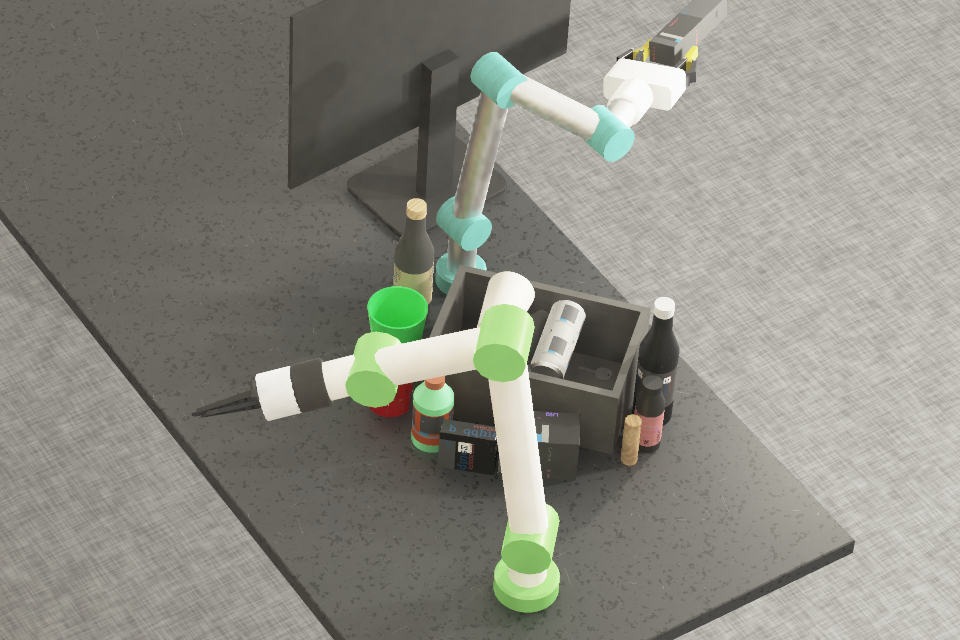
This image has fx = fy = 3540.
Q: please estimate depth for the bottle @ column 415, row 254
A: 536 centimeters.
Q: How far away from the viewer does the monitor @ column 401, row 88 sit?
A: 549 centimeters.
Q: For this image, determine the depth of the can @ column 558, row 339.
A: 529 centimeters.
Q: Can you tell how far the box @ column 686, row 31 is from the camera?
A: 552 centimeters.
Q: Tell me if point column 537, row 543 is nearer to the camera than 990 centimeters. (Y/N)
A: Y.
